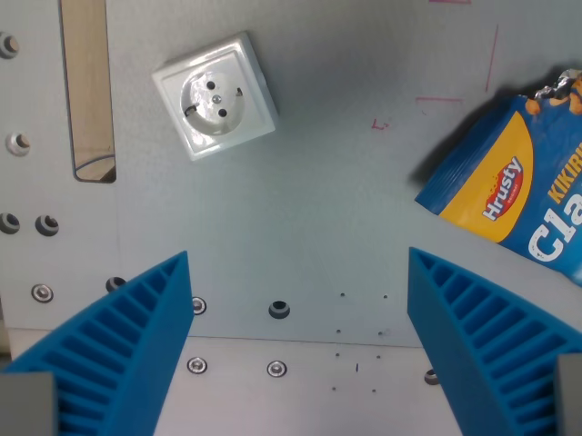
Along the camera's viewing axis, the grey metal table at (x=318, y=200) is 0.378 m out.
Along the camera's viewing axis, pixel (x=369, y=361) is 0.435 m out.
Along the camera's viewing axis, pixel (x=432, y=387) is 0.447 m out.
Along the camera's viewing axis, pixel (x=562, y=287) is 0.409 m out.
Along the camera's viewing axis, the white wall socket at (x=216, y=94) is 0.322 m out.
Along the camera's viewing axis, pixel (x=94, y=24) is 0.328 m out.
